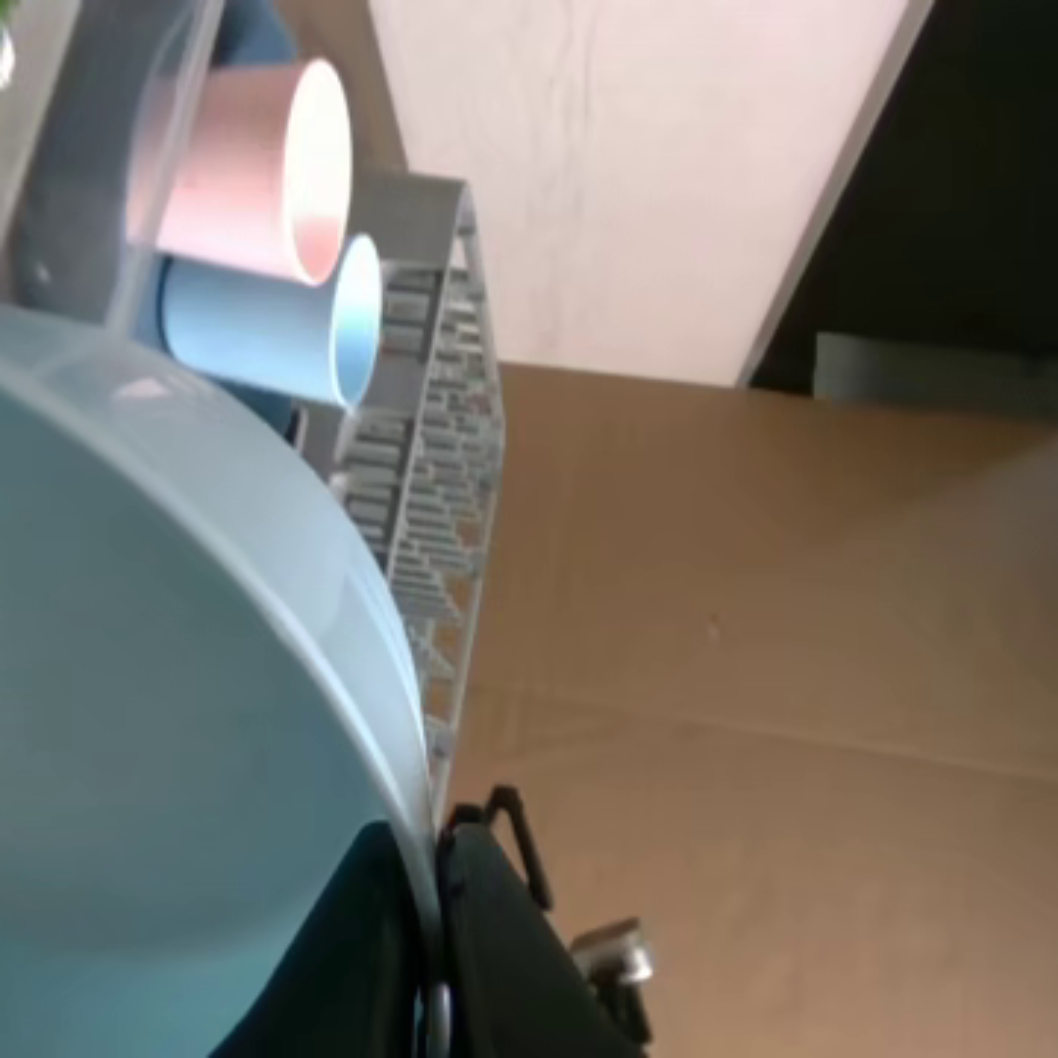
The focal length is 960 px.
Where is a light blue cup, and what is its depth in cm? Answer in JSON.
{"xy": [280, 336], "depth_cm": 40.0}
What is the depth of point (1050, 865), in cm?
101.5
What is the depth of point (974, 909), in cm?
101.5
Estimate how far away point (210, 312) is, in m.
0.409
